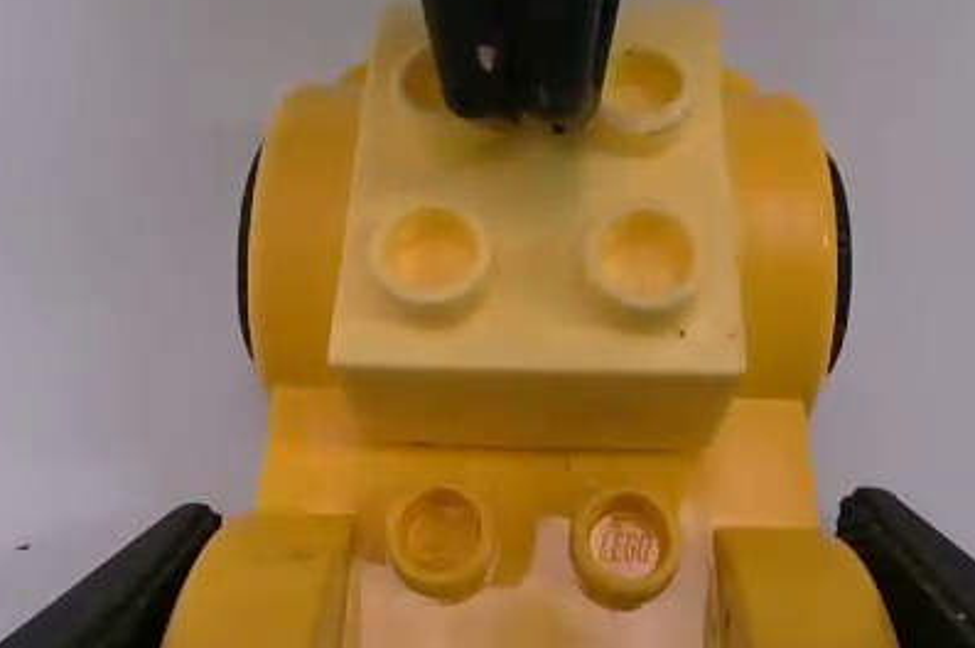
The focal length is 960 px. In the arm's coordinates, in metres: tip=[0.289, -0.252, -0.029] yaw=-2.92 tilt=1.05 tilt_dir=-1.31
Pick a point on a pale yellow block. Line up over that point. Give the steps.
Pale yellow block: at (541, 369)
Spot straight below the gripper: (529, 553)
Gap right in the picture ≈ 0.002 m
Gap up in the picture ≈ 0.006 m
Picture right, in the arm's axes = (cos(yaw), sin(yaw)) = (cos(-2.92), sin(-2.92)) = (-0.976, -0.220)
Picture up, in the arm's axes = (-sin(yaw), cos(yaw)) = (0.220, -0.976)
Move = gap right × picture right + gap up × picture up = 0.002 × (-0.976, -0.220) + 0.006 × (0.220, -0.976) = (-0.001, -0.006) m
Goal = tip + move = (0.289, -0.252) + (-0.001, -0.006) = (0.288, -0.258) m
Length of the move = √((-0.001)² + (-0.006)²) = 0.006 m
Lined up to begin with (within 0.02 m)? 0.006 < 0.02, so yes
